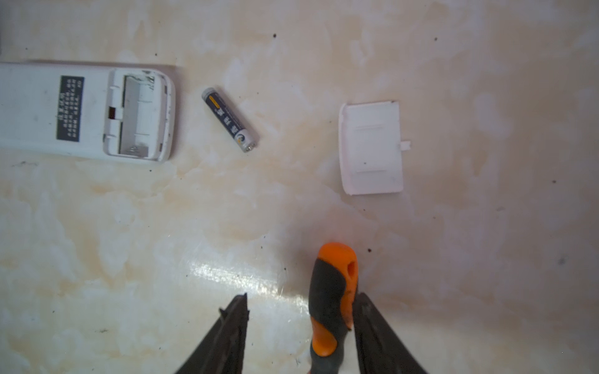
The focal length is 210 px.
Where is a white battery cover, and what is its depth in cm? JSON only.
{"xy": [372, 147], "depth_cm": 12.0}
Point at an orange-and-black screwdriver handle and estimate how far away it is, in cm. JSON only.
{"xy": [334, 298], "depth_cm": 10.0}
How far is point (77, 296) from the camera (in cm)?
15.1
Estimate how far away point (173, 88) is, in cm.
13.2
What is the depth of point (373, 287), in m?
0.12
